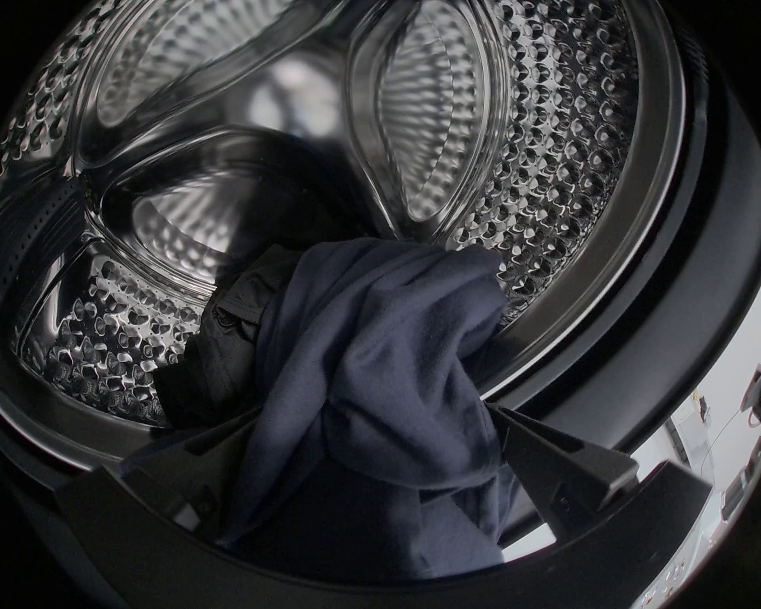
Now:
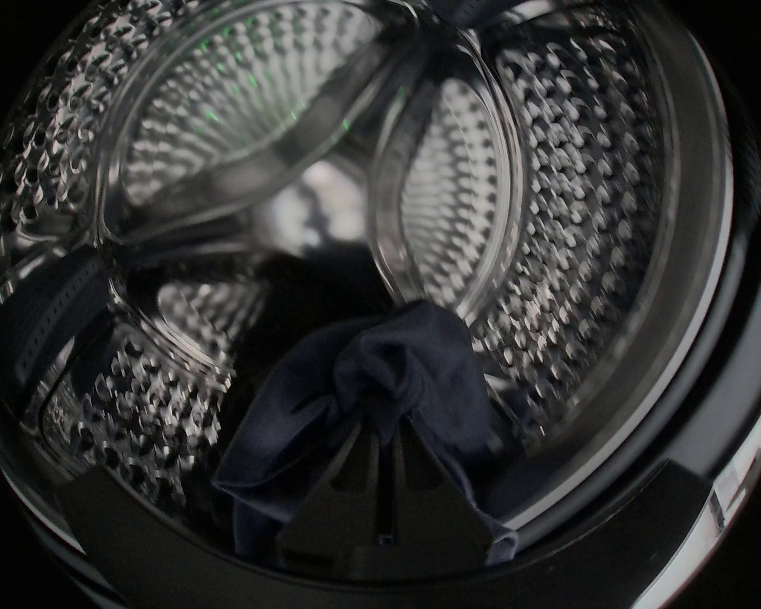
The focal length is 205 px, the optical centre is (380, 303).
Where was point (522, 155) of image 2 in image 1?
[503, 68]
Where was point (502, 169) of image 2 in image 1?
[482, 83]
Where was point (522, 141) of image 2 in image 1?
[503, 55]
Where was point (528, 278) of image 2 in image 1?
[506, 186]
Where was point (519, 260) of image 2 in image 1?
[498, 169]
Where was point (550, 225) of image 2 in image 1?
[529, 134]
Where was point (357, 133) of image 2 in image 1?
[332, 30]
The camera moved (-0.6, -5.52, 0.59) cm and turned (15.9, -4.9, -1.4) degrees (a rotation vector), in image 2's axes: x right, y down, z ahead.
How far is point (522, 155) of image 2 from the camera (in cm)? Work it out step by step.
Match in image 1: (503, 68)
Lens distortion: too large to triangulate
Depth ≈ 18.8 cm
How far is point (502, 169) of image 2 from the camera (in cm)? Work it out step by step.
Match in image 1: (482, 83)
Lens distortion: too large to triangulate
Depth ≈ 21.9 cm
